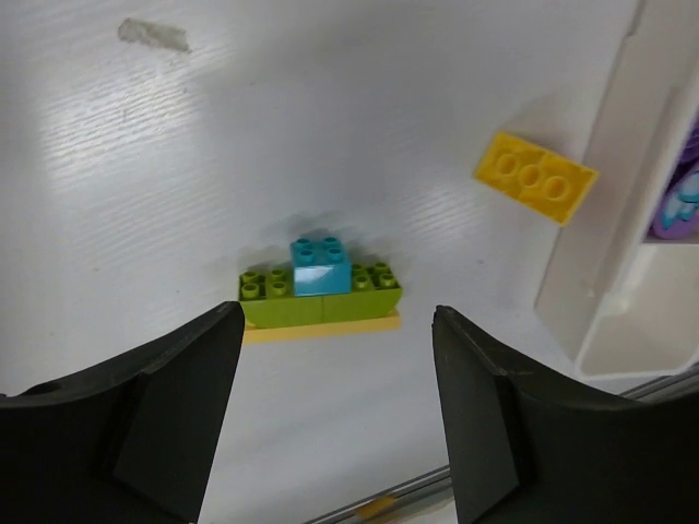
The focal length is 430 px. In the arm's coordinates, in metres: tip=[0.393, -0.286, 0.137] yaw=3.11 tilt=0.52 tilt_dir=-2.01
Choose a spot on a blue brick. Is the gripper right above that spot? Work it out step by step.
Blue brick: pixel (321, 262)
Spot straight below the gripper: (297, 218)
Error right in the picture ≈ 0.011 m
Error up in the picture ≈ -0.019 m
Picture right, in the arm's axes = (cos(yaw), sin(yaw)) = (cos(3.11), sin(3.11)) = (-1.000, 0.032)
Picture up, in the arm's axes = (-sin(yaw), cos(yaw)) = (-0.032, -1.000)
Move = error right · picture right + error up · picture up = 0.011 · (-1.000, 0.032) + (-0.019) · (-0.032, -1.000) = (-0.010, 0.019) m
Target = tip + move = (0.393, -0.286) + (-0.010, 0.019) = (0.383, -0.267) m
Length of the move = √((-0.010)² + 0.019²) = 0.021 m
Lined up (within 0.02 m)? 0.021 ≥ 0.02, so no
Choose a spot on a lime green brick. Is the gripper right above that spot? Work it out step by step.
Lime green brick: pixel (268, 300)
Spot straight below the gripper: (297, 218)
Error right in the picture ≈ -0.020 m
Error up in the picture ≈ -0.039 m
Picture right, in the arm's axes = (cos(yaw), sin(yaw)) = (cos(3.11), sin(3.11)) = (-1.000, 0.032)
Picture up, in the arm's axes = (-sin(yaw), cos(yaw)) = (-0.032, -1.000)
Move = error right · picture right + error up · picture up = -0.020 · (-1.000, 0.032) + (-0.039) · (-0.032, -1.000) = (0.021, 0.038) m
Target = tip + move = (0.393, -0.286) + (0.021, 0.038) = (0.414, -0.248) m
Length of the move = √(0.021² + 0.038²) = 0.043 m
Lined up (within 0.02 m)? 0.043 ≥ 0.02, so no
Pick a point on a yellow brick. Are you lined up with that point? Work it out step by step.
Yellow brick: pixel (540, 179)
Spot straight below the gripper: (297, 218)
Error right in the picture ≈ 0.130 m
Error up in the picture ≈ 0.026 m
Picture right, in the arm's axes = (cos(yaw), sin(yaw)) = (cos(3.11), sin(3.11)) = (-1.000, 0.032)
Picture up, in the arm's axes = (-sin(yaw), cos(yaw)) = (-0.032, -1.000)
Move = error right · picture right + error up · picture up = 0.130 · (-1.000, 0.032) + 0.026 · (-0.032, -1.000) = (-0.131, -0.022) m
Target = tip + move = (0.393, -0.286) + (-0.131, -0.022) = (0.262, -0.308) m
Length of the move = √((-0.131)² + (-0.022)²) = 0.133 m
Lined up (within 0.02 m)? 0.133 ≥ 0.02, so no
